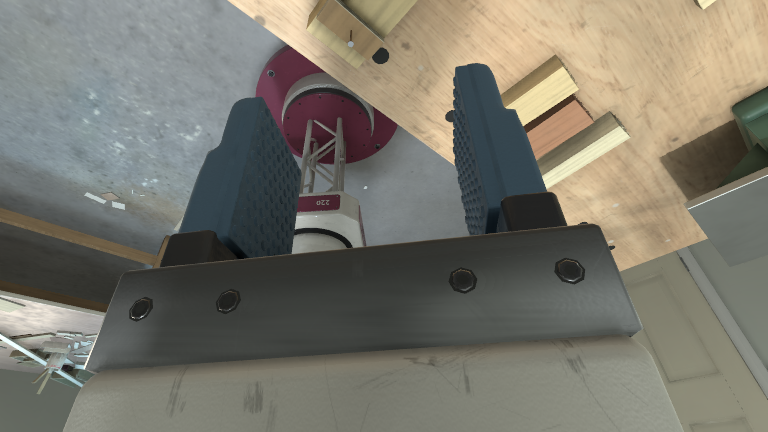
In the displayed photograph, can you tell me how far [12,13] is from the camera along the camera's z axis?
1157 mm

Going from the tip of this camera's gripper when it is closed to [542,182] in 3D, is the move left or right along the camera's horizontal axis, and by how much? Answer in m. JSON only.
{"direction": "right", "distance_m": 0.041}

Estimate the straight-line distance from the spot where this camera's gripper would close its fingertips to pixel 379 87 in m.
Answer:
0.316

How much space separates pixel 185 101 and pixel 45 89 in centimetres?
49.5

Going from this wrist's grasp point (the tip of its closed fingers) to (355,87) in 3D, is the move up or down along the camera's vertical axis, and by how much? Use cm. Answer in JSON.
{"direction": "up", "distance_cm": 11.7}

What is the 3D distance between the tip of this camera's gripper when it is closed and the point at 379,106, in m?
0.330

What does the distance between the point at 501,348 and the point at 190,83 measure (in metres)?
1.593

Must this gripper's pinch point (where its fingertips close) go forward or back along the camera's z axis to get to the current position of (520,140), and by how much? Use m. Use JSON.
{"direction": "back", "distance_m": 0.040}

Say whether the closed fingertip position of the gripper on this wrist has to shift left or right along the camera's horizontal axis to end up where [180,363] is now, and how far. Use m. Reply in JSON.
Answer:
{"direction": "left", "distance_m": 0.029}

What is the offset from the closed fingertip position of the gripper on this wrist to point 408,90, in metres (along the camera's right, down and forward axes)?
(0.034, -0.115, 0.298)

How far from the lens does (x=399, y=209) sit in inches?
78.87

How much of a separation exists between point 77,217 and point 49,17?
46.20 inches

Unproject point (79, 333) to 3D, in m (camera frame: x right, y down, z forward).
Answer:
(-1.498, 0.578, 1.799)

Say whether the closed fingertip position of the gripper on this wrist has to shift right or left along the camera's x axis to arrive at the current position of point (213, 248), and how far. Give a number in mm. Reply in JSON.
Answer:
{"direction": "left", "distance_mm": 34}

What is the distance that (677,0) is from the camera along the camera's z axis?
35.7 centimetres

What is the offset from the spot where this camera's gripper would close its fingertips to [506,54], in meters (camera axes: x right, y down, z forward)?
(0.138, -0.143, 0.267)

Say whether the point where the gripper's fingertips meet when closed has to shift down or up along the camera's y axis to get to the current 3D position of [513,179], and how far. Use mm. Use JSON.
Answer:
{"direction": "down", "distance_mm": 23}

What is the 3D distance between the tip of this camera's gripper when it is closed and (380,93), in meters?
0.320

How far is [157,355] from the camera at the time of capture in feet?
0.211

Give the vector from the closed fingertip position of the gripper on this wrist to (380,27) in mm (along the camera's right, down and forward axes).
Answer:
(3, -143, 211)
